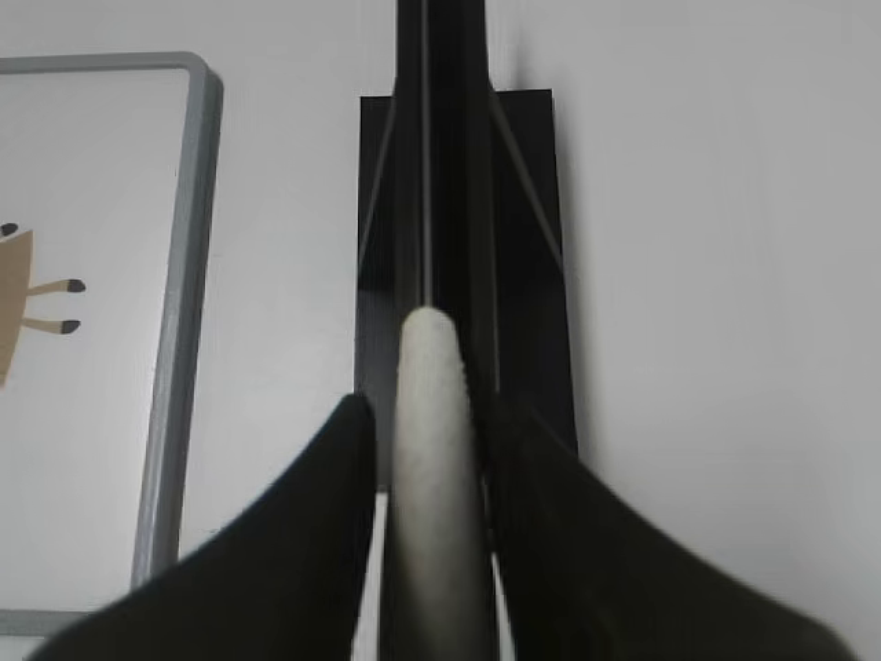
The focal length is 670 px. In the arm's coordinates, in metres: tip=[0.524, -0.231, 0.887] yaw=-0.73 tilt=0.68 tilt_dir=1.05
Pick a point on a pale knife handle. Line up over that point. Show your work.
Pale knife handle: pixel (438, 470)
Going straight down, the gripper lands at: (436, 446)
Error right in the image ≈ 0.003 m
Error up in the image ≈ -0.004 m
Image right, in the arm's axes = (cos(yaw), sin(yaw)) = (cos(-0.73), sin(-0.73)) = (0.745, -0.667)
Image up, in the arm's axes = (-sin(yaw), cos(yaw)) = (0.667, 0.745)
Move = error right · image right + error up · image up = 0.003 · (0.745, -0.667) + (-0.004) · (0.667, 0.745) = (0.000, -0.005) m
New position = tip + move = (0.524, -0.231) + (0.000, -0.005) = (0.524, -0.236) m
Distance to move = √(0.000² + (-0.005)²) = 0.005 m
Already lined up (within 0.02 m)? 0.005 < 0.02, so yes
